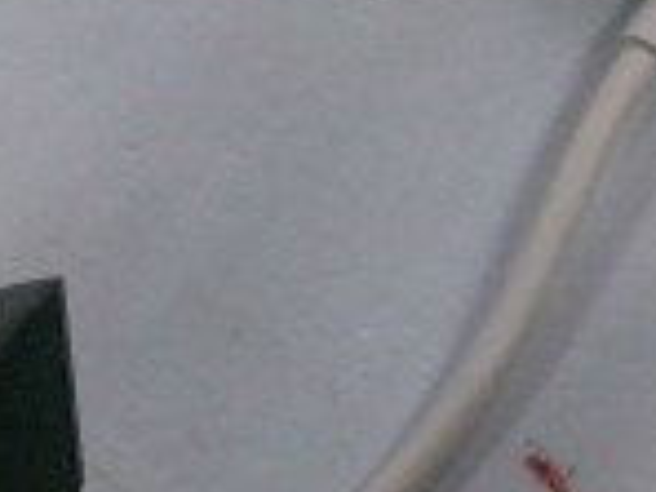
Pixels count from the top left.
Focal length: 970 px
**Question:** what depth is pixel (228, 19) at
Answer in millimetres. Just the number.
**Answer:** 177

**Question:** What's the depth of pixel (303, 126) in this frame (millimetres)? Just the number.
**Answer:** 172

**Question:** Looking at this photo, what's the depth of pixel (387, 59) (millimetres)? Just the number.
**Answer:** 175

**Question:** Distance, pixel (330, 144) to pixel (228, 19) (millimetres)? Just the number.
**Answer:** 30

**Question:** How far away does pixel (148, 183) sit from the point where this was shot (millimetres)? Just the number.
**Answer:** 170

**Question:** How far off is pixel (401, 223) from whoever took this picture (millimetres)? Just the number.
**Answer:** 167

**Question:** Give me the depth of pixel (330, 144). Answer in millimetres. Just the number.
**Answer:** 171

